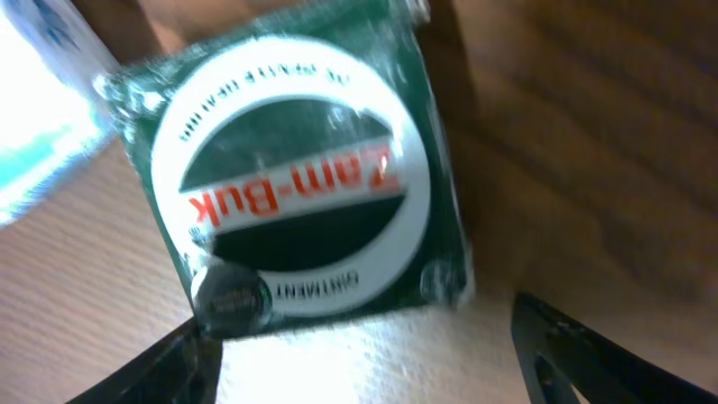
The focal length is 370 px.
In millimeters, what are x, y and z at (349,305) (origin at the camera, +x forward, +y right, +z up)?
(72, -1, -21)

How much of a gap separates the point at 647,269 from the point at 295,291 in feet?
0.280

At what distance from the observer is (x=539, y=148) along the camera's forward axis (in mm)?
85

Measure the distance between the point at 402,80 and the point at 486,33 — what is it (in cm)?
3.3

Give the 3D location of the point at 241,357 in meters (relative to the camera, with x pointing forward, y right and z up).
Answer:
(0.111, -0.035, -0.048)

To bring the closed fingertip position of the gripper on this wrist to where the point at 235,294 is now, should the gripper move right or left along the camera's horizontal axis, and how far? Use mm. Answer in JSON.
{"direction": "left", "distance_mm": 24}

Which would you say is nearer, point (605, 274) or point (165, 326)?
point (605, 274)

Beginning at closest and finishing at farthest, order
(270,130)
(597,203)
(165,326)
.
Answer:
(270,130) → (597,203) → (165,326)

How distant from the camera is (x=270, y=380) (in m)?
0.112

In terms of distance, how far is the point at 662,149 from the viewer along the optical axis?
3.21 inches

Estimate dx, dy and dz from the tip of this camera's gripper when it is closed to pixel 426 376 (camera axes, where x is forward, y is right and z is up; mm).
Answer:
(9, 21, -16)

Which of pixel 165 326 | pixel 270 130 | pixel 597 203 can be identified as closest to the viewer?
pixel 270 130

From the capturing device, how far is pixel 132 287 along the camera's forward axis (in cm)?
11.0

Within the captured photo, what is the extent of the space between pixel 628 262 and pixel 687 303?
18mm

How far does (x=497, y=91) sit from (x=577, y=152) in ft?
0.077

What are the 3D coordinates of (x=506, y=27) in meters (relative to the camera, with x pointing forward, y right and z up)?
(0.080, 0.033, 0.038)

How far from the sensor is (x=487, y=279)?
0.095 m

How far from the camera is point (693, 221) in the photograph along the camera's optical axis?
0.085 meters

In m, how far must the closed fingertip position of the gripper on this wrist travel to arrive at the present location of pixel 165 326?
0.061

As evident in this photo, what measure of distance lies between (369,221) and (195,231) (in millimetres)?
34

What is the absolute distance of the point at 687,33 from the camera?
0.248 ft

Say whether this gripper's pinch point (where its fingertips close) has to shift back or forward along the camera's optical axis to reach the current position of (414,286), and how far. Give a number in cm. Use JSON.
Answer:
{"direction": "back", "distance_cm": 2.5}

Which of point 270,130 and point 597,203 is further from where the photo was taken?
point 597,203

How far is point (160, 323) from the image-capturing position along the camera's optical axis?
0.112m

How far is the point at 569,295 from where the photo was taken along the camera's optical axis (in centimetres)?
9.3

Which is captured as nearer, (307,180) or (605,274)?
(307,180)
